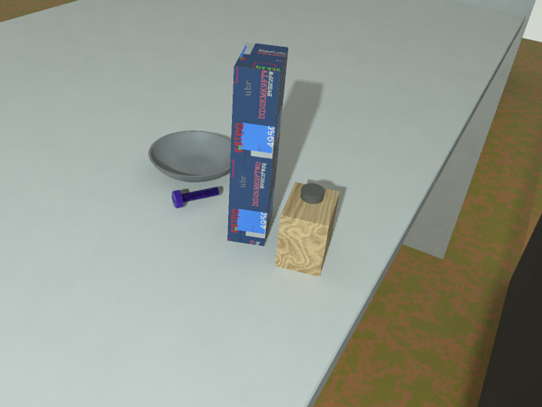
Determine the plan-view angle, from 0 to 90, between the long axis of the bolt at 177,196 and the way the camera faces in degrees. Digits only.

61

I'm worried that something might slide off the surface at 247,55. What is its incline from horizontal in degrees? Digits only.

0

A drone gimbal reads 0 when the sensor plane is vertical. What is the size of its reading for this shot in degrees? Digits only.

36

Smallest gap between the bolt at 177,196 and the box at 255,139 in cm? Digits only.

2.9

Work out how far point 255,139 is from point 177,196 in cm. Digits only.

16.2

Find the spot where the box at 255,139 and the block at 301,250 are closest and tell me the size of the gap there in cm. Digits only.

2.1

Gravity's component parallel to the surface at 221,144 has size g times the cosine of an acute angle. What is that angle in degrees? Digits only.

36

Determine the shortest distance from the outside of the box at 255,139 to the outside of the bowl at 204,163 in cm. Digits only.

4.4

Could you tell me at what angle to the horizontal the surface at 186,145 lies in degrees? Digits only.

40

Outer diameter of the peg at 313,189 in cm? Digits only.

2.6

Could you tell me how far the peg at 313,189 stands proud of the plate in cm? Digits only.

1.0

